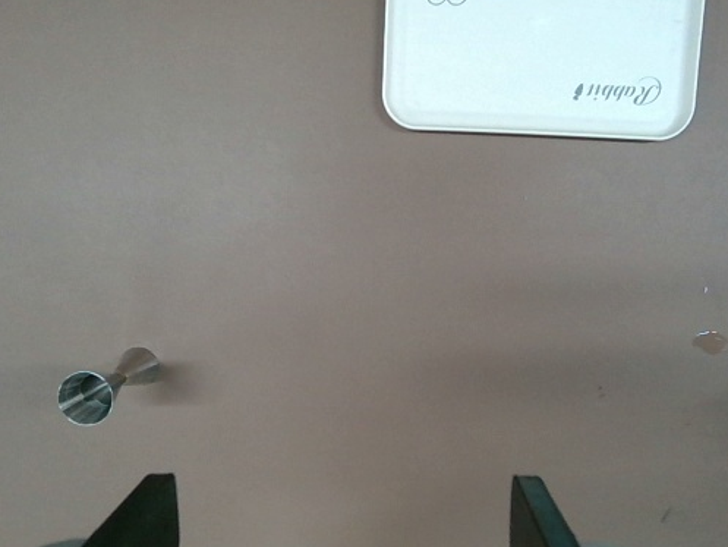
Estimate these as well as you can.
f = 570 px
Report the depth value at point (620,0). Measure in centimetres. Answer in a sentence. Point (620,0) appears at a camera distance of 55 cm.
What's the distance from my viewpoint to point (25,497) (centimetres)? Answer in a sentence. Point (25,497) has a depth from the camera of 61 cm.
What is the distance between the camera and point (388,308) (centimetres)? Answer in a sentence. Point (388,308) has a depth from the camera of 58 cm.
How far off is point (98,486) from whoever took this picture (centimetres)? Answer in a sentence. The distance between the lens and point (98,486) is 61 cm.
From this vantage point, how far off is point (425,404) (centimetres)? Answer in a sentence. The camera is separated from point (425,404) by 59 cm.
